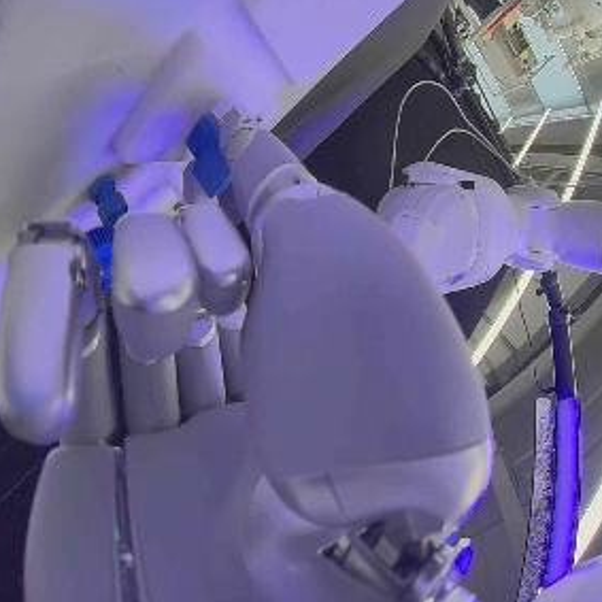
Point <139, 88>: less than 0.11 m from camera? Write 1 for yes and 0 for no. 1
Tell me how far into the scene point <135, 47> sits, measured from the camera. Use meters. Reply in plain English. About 0.059 m.
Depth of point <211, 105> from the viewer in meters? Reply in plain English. Approximately 0.110 m.
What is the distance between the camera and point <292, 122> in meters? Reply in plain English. 0.270 m.
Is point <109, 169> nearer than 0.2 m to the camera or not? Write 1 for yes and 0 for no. 1
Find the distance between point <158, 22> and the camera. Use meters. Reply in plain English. Close to 0.058 m.
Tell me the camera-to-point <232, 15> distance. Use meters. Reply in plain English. The camera is 0.078 m from point <232, 15>.
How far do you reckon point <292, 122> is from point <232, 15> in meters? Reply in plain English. That's roughly 0.205 m.
